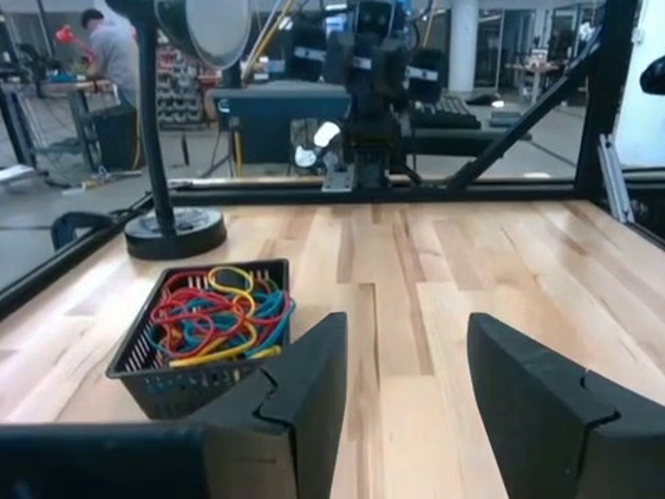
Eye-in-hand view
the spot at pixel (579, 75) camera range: 56.0 centimetres.
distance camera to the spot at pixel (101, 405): 28.1 centimetres.
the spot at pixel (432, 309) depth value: 34.3 centimetres.
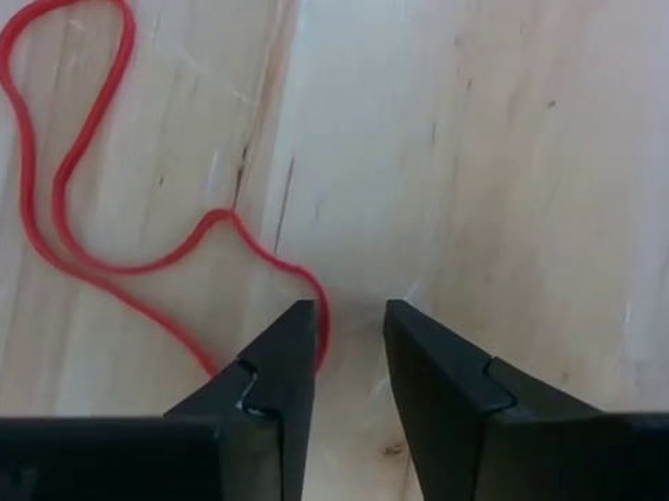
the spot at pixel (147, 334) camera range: 11.1 centimetres.
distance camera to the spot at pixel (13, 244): 11.3 centimetres.
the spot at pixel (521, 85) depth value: 11.4 centimetres.
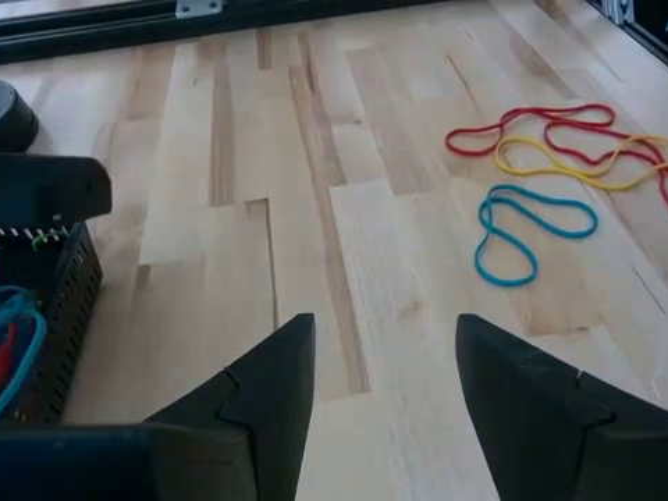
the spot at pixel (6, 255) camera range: 23.4 centimetres.
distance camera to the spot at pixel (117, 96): 43.0 centimetres.
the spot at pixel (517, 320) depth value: 24.3 centimetres.
